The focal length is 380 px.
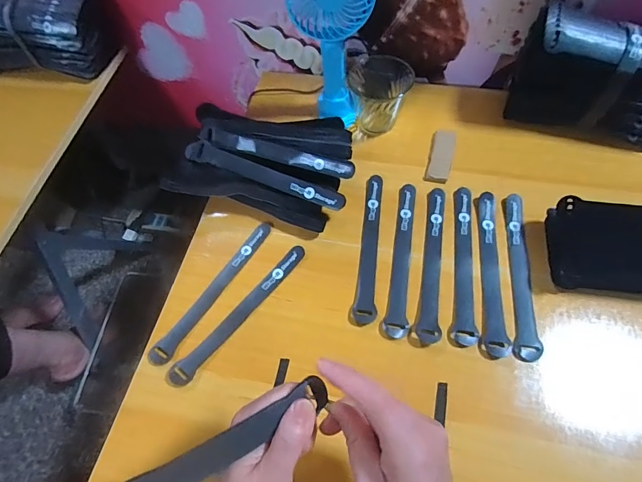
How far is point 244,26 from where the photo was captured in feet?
2.057

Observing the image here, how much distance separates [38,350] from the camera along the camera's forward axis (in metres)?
0.753

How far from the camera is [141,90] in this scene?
3.658ft

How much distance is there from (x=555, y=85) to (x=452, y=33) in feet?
0.562

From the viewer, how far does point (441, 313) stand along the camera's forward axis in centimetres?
41.4

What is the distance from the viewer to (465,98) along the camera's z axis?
1.970ft

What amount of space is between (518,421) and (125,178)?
48.99 inches

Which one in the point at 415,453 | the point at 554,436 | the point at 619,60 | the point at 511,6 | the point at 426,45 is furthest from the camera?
the point at 426,45

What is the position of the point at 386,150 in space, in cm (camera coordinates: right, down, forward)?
(9.6, -13.2, 55.0)

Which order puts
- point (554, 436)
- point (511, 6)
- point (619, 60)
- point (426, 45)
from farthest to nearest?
point (426, 45) → point (511, 6) → point (619, 60) → point (554, 436)

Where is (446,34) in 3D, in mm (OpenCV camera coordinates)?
(195, -322, 585)

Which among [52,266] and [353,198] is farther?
[52,266]

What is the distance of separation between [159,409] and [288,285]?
0.609ft

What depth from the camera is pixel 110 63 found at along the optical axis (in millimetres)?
651

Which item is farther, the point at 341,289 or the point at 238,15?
the point at 238,15

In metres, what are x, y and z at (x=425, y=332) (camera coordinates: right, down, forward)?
(0.112, 0.098, 0.402)

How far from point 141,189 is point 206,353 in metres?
1.022

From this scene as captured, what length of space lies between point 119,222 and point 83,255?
13.8 centimetres

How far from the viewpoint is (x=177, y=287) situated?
1.496 feet

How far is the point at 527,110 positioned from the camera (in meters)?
0.558

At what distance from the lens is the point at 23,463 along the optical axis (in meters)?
0.889

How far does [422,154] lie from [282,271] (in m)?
0.265

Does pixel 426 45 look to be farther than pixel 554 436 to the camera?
Yes
